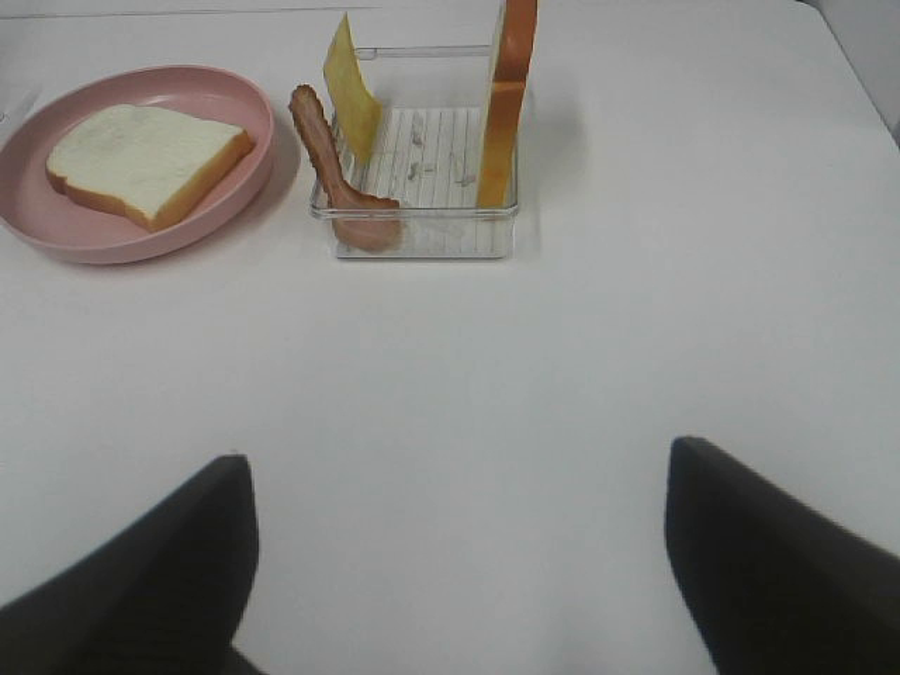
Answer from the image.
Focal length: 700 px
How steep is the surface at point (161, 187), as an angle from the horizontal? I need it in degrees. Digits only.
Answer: 11
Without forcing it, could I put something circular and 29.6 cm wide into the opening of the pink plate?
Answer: no
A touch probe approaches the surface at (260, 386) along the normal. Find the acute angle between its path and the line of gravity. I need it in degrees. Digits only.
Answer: 0
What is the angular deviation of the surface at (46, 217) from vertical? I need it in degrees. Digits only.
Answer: 75
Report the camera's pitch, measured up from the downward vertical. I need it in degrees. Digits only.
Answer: 37
